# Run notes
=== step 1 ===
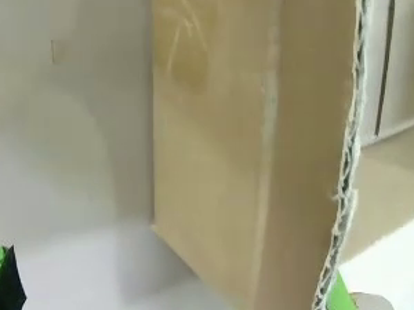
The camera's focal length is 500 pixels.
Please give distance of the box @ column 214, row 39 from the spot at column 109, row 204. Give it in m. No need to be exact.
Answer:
0.14
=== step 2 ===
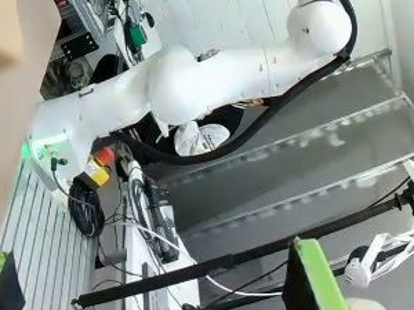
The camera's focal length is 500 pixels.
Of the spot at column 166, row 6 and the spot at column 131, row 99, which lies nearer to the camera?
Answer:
spot at column 131, row 99
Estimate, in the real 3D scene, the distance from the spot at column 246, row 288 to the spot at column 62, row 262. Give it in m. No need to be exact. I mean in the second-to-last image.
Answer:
0.12
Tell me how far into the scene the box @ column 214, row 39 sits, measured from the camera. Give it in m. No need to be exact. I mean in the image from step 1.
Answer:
0.21
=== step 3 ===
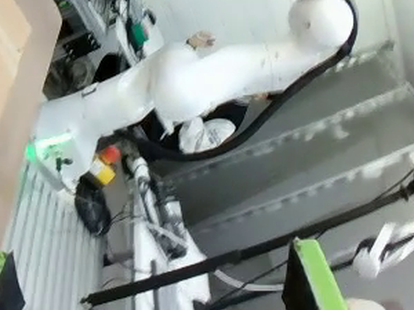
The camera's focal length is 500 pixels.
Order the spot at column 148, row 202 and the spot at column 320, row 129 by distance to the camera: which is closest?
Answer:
spot at column 148, row 202
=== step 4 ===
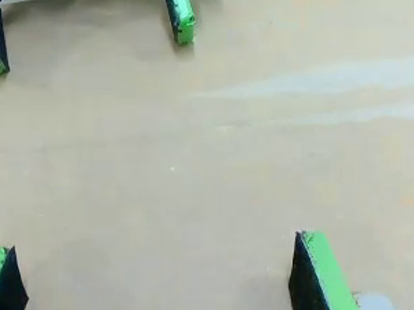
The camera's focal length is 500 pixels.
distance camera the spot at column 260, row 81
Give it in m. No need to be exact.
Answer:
0.21
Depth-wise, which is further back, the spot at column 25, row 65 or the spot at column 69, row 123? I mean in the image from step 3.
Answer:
spot at column 69, row 123
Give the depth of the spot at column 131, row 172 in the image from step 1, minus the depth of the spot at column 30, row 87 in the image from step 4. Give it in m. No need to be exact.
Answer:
0.09
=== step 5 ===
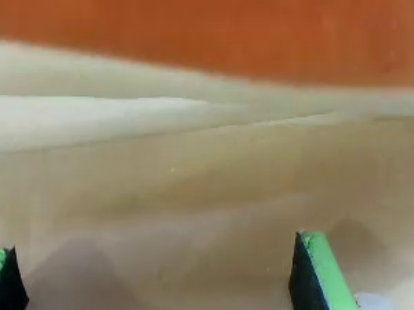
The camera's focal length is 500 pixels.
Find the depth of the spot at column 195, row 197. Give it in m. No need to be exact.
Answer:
0.30
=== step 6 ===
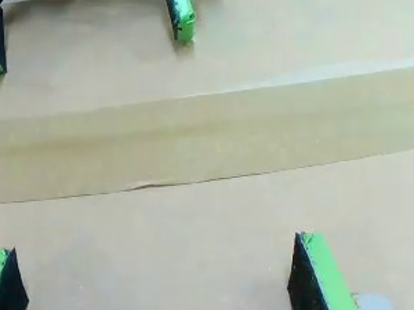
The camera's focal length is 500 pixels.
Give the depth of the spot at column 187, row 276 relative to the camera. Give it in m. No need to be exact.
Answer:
0.15
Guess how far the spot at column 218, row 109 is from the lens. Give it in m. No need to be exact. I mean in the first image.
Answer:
0.22
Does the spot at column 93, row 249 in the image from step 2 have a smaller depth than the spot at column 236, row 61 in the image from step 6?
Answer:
no
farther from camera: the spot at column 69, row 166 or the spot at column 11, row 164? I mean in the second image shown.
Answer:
spot at column 69, row 166
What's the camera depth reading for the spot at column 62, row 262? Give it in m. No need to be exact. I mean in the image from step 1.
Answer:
0.30
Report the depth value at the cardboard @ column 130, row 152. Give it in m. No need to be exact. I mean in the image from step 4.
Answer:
0.18
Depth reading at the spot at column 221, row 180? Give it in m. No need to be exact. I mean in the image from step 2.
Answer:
3.73
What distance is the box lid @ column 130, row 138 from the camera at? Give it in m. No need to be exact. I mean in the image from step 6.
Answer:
0.19
